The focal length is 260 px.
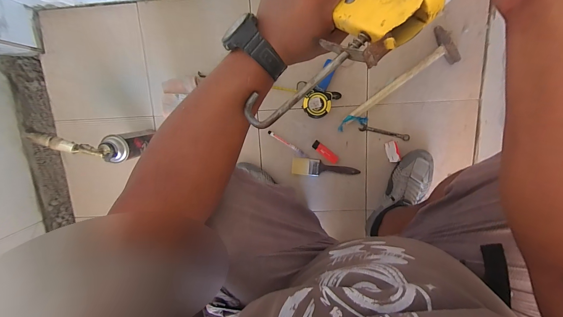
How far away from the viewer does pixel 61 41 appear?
73.0cm

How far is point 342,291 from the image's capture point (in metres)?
0.26

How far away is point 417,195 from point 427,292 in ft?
1.58

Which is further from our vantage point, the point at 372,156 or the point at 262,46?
the point at 372,156

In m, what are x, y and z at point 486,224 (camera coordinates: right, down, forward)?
(0.298, 0.096, 0.377)

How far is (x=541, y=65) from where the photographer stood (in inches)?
8.03

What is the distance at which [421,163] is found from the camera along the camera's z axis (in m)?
0.69

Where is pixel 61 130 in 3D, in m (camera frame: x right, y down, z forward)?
(-0.629, -0.080, 0.741)

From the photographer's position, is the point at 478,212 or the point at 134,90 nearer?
the point at 478,212

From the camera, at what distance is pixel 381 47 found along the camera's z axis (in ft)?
0.69

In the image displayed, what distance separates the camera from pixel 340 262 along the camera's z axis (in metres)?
0.32

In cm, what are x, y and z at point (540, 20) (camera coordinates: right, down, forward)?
(19.5, -10.4, 19.5)

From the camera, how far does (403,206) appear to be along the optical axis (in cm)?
64.5

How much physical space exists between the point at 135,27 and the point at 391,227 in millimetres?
853

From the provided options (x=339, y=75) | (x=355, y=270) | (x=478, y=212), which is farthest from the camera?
(x=339, y=75)

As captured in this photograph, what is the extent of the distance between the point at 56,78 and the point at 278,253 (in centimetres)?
84.3

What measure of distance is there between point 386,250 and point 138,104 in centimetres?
77.9

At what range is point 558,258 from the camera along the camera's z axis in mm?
218

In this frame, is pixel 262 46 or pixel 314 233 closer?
pixel 262 46

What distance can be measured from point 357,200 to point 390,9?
618mm

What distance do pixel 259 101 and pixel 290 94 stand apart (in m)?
0.42

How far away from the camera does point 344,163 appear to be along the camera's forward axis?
2.444ft

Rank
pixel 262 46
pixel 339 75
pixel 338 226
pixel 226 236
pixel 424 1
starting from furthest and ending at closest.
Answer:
pixel 338 226, pixel 339 75, pixel 226 236, pixel 262 46, pixel 424 1
